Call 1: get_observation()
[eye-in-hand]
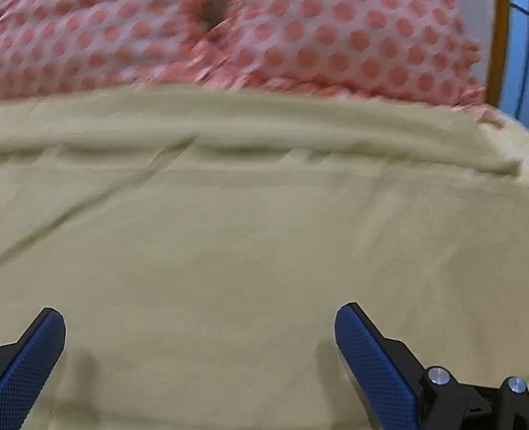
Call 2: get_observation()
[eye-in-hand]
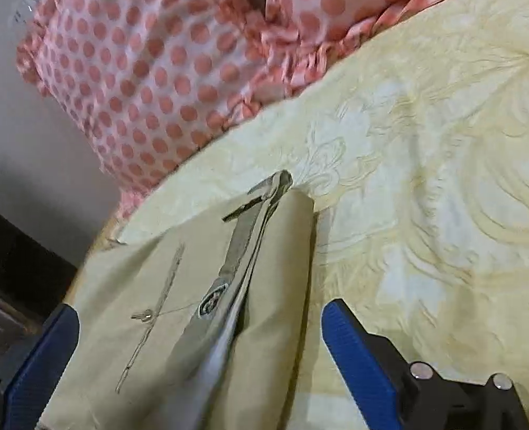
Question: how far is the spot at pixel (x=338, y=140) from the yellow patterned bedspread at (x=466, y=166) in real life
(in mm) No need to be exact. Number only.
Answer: 112

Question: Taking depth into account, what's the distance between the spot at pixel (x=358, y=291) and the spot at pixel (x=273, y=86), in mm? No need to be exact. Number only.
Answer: 291

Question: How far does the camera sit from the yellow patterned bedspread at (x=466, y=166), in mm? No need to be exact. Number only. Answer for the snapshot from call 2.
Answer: 135

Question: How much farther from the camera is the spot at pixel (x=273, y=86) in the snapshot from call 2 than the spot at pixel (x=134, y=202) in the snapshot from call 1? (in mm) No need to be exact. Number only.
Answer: 169

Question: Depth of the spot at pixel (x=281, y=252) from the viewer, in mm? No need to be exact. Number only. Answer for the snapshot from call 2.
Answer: 169

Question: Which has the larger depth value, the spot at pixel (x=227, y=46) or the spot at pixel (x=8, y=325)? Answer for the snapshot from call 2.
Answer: spot at pixel (x=8, y=325)

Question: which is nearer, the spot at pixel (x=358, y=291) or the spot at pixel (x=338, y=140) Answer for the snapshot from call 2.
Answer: spot at pixel (x=358, y=291)

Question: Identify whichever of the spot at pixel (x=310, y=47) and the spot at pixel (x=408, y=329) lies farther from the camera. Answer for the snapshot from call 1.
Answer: spot at pixel (x=310, y=47)

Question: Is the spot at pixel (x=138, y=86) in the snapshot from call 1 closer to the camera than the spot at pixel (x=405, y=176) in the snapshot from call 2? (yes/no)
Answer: No

